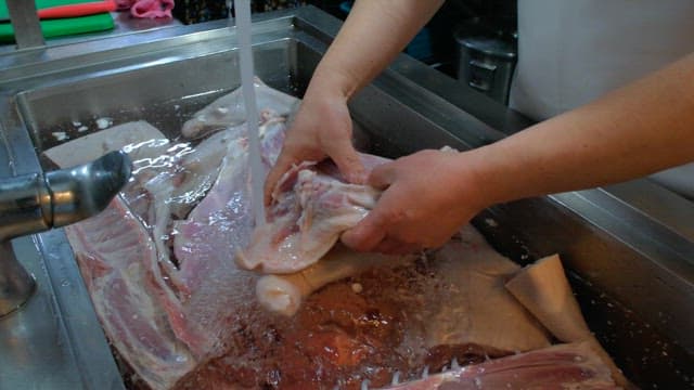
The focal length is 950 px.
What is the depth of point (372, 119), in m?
1.370
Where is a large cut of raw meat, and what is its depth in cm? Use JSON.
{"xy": [308, 217], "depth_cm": 109.6}
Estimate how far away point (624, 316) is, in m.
1.049
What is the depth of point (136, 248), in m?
1.131
